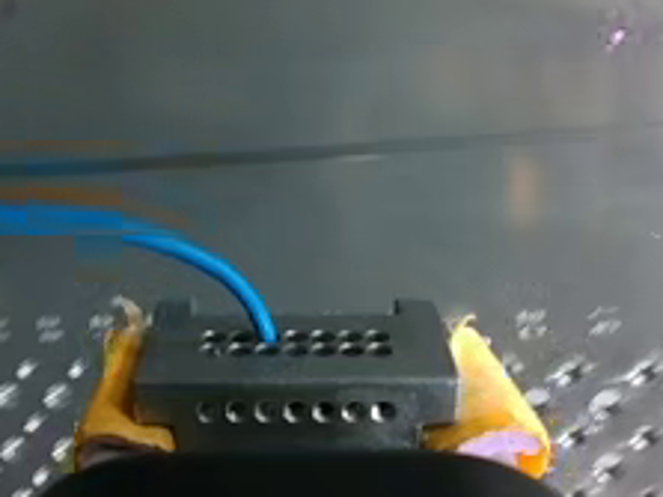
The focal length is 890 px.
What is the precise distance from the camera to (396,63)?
25.9cm

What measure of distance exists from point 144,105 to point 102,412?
0.179 metres

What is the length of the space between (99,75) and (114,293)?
2.80 inches

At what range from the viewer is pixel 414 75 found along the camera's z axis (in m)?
0.259

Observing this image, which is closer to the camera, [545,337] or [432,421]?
[432,421]

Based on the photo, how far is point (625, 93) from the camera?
248 mm

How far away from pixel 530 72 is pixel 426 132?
0.033 m

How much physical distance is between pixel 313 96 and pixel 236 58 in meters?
0.026

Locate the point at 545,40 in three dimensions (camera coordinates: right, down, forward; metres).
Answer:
(0.059, -0.057, 0.250)

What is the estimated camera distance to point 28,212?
0.966 feet

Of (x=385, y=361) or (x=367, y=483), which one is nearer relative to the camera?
(x=367, y=483)

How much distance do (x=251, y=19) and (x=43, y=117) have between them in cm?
7.7

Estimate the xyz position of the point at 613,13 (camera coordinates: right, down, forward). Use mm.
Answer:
(75, -63, 245)

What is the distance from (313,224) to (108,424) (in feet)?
0.552

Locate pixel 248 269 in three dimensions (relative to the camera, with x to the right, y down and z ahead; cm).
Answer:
(-2.6, 0.7, 28.3)

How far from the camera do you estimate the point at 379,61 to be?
260 millimetres

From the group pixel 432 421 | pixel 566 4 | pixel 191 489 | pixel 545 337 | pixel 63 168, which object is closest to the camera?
pixel 191 489

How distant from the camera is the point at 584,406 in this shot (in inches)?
10.63

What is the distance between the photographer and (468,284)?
0.269m

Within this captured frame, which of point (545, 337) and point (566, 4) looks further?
point (545, 337)

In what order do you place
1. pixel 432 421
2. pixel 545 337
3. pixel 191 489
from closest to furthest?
pixel 191 489, pixel 432 421, pixel 545 337

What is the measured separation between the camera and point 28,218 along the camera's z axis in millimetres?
295

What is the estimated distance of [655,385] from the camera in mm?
264
